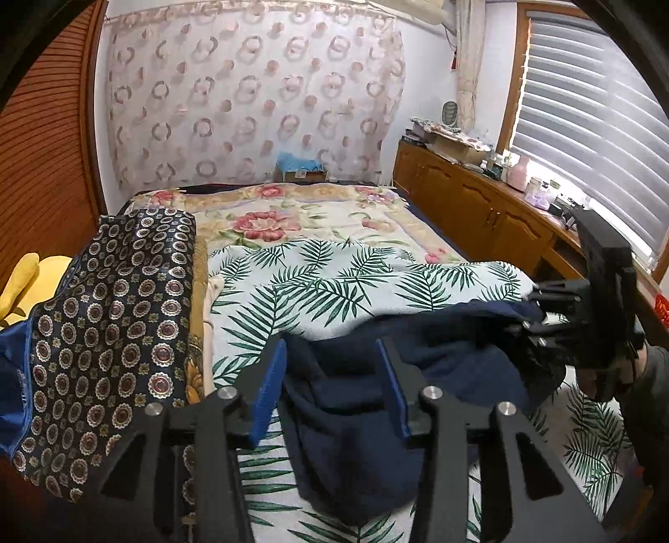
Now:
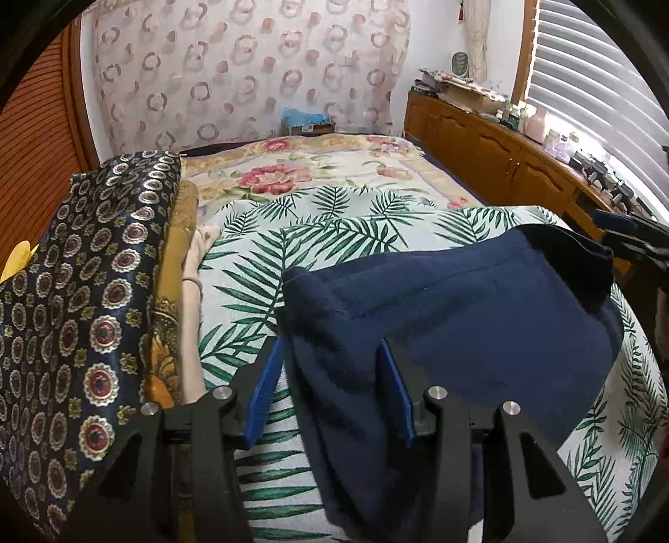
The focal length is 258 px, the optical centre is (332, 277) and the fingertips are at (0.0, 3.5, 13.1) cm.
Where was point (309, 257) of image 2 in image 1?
[294, 310]
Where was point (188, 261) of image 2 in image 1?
[204, 307]
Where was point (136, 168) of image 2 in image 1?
[162, 226]
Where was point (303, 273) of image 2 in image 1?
[290, 326]
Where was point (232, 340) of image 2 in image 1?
[235, 368]
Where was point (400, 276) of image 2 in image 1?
[365, 333]
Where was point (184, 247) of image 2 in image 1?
[202, 297]
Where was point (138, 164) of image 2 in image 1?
[162, 221]
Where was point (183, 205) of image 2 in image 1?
[198, 260]
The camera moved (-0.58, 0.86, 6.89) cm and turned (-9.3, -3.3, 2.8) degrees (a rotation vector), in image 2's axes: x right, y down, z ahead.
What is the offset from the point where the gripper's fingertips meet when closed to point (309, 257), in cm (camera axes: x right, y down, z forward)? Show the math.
Match in image 1: (294, 310)
Lens distortion: too large to triangulate
Depth by eye ~ 21.0 cm
Right of the camera = (x - centre x) * depth / focal length = (309 - 332) * 21.0 / 258 = -1.9 cm
Down from the camera = (y - centre y) * depth / focal length = (257 - 277) * 21.0 / 258 = -1.6 cm
From the fingertips = (right, down, depth) - fingertips = (-1.9, -1.6, 21.0) - (0.0, 3.5, 13.1) = (-1.9, -5.1, 7.9) cm
Between the fingers? no
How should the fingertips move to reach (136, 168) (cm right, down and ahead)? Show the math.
Match in image 1: (162, 226)
Lens distortion: too large to triangulate
Depth by eye ~ 15.2 cm
Right of the camera ~ -16.1 cm
Down from the camera ~ -9.0 cm
From the fingertips = (right, down, depth) - fingertips = (-16.1, -9.0, 15.2) - (0.0, 3.5, 13.1) = (-16.1, -12.5, 2.1) cm
Between the fingers? no
